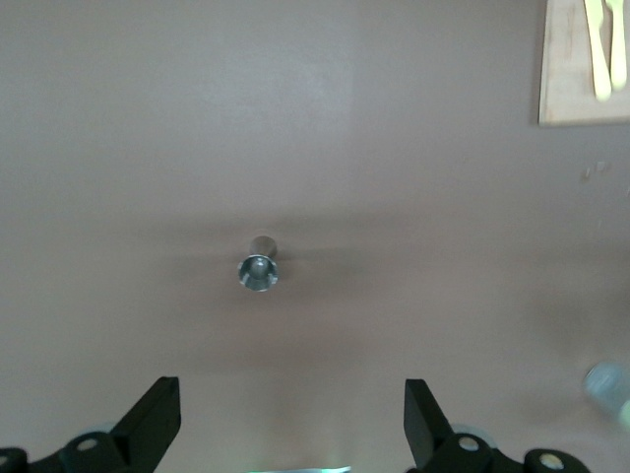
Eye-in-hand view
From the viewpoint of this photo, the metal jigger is forty-nine centimetres away.
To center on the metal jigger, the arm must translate left.
